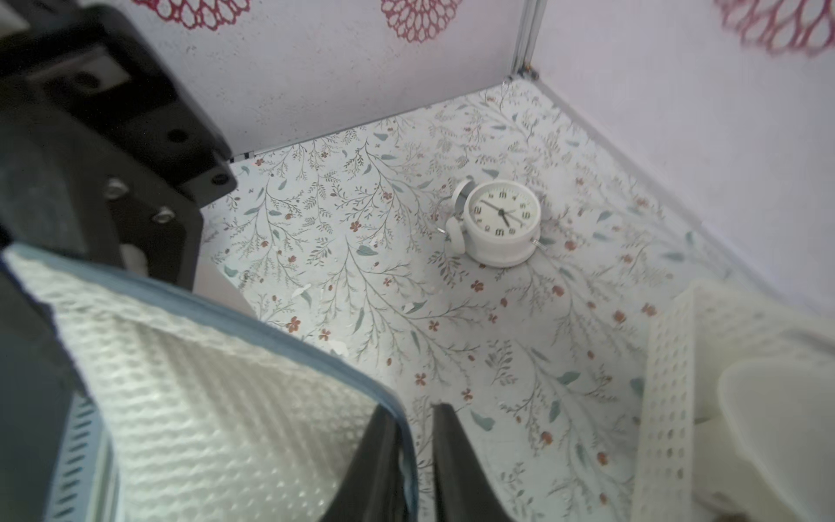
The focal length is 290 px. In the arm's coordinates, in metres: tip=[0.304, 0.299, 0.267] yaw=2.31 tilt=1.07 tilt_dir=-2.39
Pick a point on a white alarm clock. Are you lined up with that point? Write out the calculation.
White alarm clock: at (497, 207)
Where the gripper would land if it went straight down: (416, 421)
Error right in the image: about 0.109 m
Error up in the image: about 0.278 m
Image right, in the arm's axes = (cos(yaw), sin(yaw)) = (cos(2.31), sin(2.31)) = (-0.674, 0.739)
Image up, in the arm's axes = (-sin(yaw), cos(yaw)) = (-0.739, -0.674)
Move = error right * image right + error up * image up = 0.109 * (-0.674, 0.739) + 0.278 * (-0.739, -0.674) = (-0.279, -0.107) m
New position = tip + move = (0.304, 0.299) + (-0.279, -0.107) = (0.025, 0.192) m
Distance to move = sqrt((-0.279)^2 + (-0.107)^2) = 0.299 m
Lined up (within 0.02 m)? 0.299 >= 0.02, so no
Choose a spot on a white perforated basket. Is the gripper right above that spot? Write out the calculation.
White perforated basket: at (720, 325)
Where the gripper would land if it went straight down: (416, 421)
Error right in the image: about 0.326 m
Error up in the image: about 0.114 m
Image right, in the arm's axes = (cos(yaw), sin(yaw)) = (cos(2.31), sin(2.31)) = (-0.674, 0.739)
Image up, in the arm's axes = (-sin(yaw), cos(yaw)) = (-0.739, -0.674)
Move = error right * image right + error up * image up = 0.326 * (-0.674, 0.739) + 0.114 * (-0.739, -0.674) = (-0.304, 0.164) m
New position = tip + move = (0.304, 0.299) + (-0.304, 0.164) = (0.000, 0.463) m
Distance to move = sqrt((-0.304)^2 + 0.164^2) = 0.345 m
Lined up (within 0.02 m)? 0.345 >= 0.02, so no
